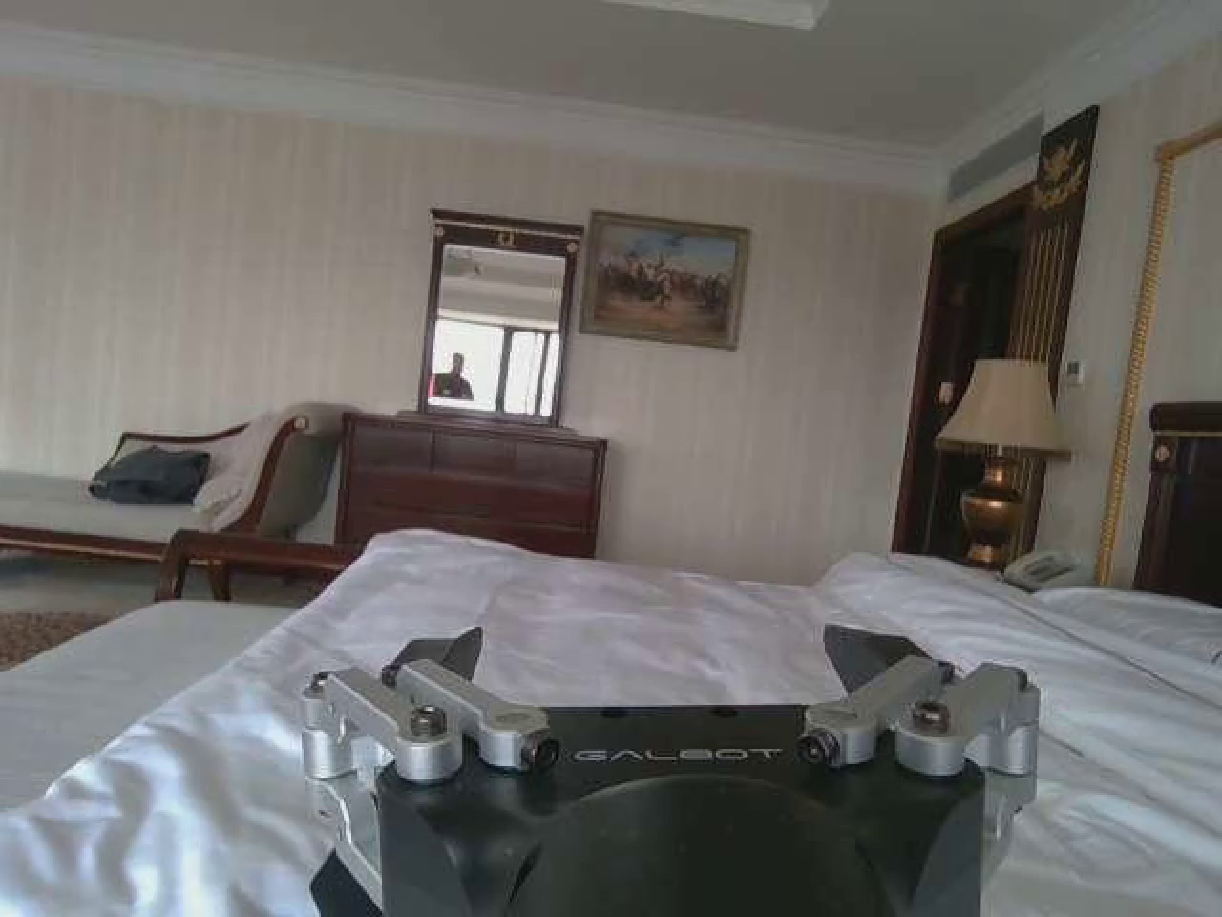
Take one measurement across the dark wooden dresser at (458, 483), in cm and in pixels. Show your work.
Real size ≈ 113.2 cm
Opposite edges: (342, 478), (600, 490)
Size in the image = sqrt((600 - 342)^2 + (490 - 478)^2) = 258 px
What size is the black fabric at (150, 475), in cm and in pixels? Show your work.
Real size ≈ 44.6 cm
Opposite edges: (96, 475), (205, 475)
Size in the image = 205 - 96 = 109 px
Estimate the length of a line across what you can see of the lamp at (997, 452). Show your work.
Real size ≈ 59.0 cm
Opposite edges: (964, 519), (1044, 363)
Size in the image = sqrt((1044 - 964)^2 + (519 - 363)^2) = 175 px
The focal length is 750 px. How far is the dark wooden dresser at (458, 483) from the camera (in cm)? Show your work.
Depth = focal length * real size / size in the image = 750 * 113.2 / 258 = 329.1 cm
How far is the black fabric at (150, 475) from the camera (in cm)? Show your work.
Depth = focal length * real size / size in the image = 750 * 44.6 / 109 = 306.9 cm
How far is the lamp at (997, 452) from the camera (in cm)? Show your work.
Depth = focal length * real size / size in the image = 750 * 59.0 / 175 = 252.9 cm
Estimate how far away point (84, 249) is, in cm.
362.7
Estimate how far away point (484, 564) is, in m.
1.62
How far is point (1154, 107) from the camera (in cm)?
236.5
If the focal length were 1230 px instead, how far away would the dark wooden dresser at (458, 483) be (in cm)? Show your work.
Depth = focal length * real size / size in the image = 1230 * 113.2 / 258 = 539.7 cm
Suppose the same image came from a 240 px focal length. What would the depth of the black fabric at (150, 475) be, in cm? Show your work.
Depth = focal length * real size / size in the image = 240 * 44.6 / 109 = 98.2 cm
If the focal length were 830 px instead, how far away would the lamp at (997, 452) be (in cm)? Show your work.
Depth = focal length * real size / size in the image = 830 * 59.0 / 175 = 279.8 cm
